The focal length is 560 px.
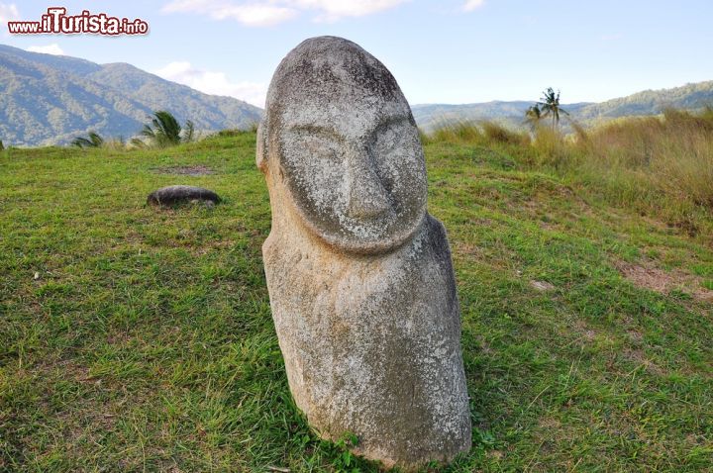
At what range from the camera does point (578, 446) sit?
2.68 metres

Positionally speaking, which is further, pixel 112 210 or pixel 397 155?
pixel 112 210

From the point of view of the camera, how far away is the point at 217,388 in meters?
2.81

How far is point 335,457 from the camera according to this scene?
2352mm

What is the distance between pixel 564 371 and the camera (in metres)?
3.36

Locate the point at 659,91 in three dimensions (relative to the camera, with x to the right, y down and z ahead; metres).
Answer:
(21.70, -10.40, 39.94)

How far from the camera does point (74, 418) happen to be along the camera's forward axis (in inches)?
101

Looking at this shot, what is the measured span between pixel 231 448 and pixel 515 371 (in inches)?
67.5

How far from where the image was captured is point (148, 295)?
137 inches

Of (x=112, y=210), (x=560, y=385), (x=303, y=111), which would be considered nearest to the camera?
(x=303, y=111)

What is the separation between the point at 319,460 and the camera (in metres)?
2.35

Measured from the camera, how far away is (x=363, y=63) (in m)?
2.41

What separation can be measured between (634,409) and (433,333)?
1.50 m

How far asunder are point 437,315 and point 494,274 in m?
2.34

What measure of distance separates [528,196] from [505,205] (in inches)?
28.4

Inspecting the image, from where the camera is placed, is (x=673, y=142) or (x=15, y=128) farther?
(x=15, y=128)

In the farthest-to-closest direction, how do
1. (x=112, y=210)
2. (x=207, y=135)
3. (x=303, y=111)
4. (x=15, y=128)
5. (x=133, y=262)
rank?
(x=15, y=128) > (x=207, y=135) > (x=112, y=210) > (x=133, y=262) > (x=303, y=111)

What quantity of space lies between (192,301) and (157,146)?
412 inches

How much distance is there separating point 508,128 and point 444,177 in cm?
426

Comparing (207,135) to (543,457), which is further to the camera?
(207,135)

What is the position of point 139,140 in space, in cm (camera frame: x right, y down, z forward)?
(-539, -239, 1380)

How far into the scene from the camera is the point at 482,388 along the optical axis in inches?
121

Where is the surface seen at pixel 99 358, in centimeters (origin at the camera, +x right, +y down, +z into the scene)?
(-136, 65, 294)
